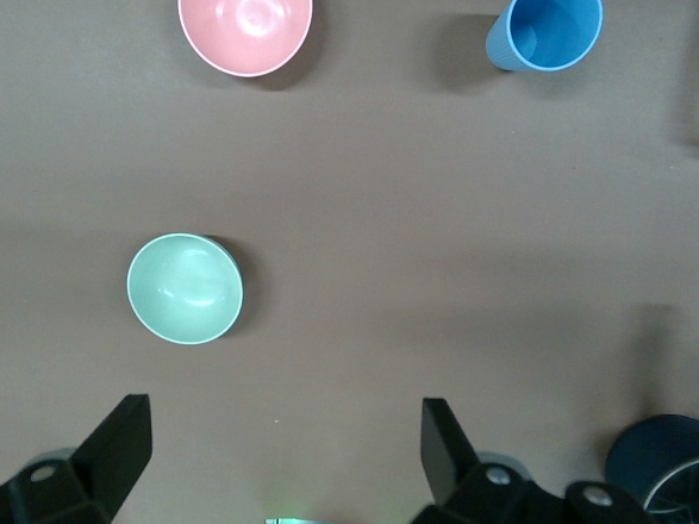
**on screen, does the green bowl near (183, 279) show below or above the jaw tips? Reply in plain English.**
In the photo, the green bowl near (183, 279) is above the jaw tips.

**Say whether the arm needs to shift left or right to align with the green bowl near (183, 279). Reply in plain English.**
The green bowl is positioned to the gripper's left.

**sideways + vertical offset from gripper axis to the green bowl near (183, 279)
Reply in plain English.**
The alignment correction needed for the green bowl near (183, 279) in the gripper's frame is 15.7 cm left and 3.7 cm down.

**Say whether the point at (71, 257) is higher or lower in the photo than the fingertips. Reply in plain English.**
In the photo, the point at (71, 257) appears higher than the fingertips.

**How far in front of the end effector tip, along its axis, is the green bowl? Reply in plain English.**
Measured along the approach axis, the fingertips are short of the green bowl by 41.3 cm.

